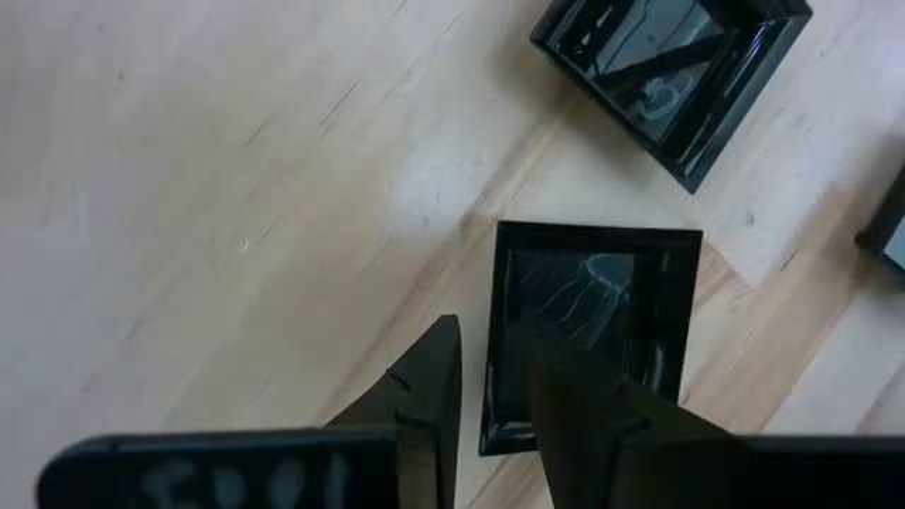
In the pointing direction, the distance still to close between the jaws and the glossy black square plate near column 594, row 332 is 22 mm.
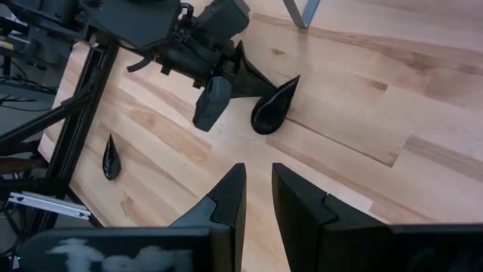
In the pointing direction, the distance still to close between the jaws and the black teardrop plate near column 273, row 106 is 238 mm.
